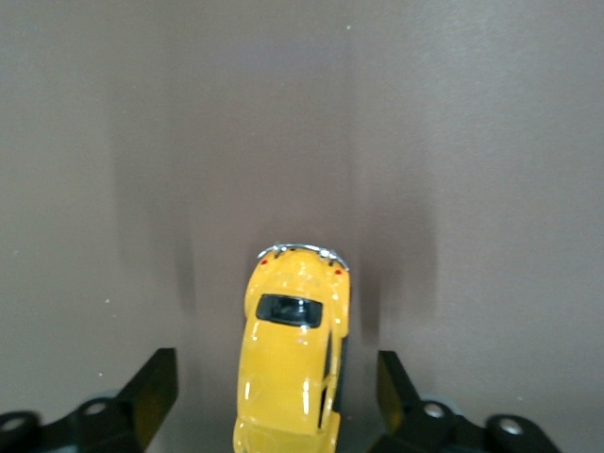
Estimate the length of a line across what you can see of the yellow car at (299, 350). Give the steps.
Actual span ≈ 4.3 cm
Opposite edges: (241, 346), (343, 354)
Span in the image = √((343 - 241)² + (354 - 346)²) = 102 px
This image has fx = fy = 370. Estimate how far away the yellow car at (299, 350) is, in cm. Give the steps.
Distance = focal length · actual span / span in the image = 370 · 4.3 / 102 = 15.6 cm
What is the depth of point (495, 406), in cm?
16.0
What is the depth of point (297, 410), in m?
0.145
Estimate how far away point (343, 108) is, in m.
0.160
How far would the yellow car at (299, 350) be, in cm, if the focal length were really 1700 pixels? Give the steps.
Distance = focal length · actual span / span in the image = 1700 · 4.3 / 102 = 71.7 cm
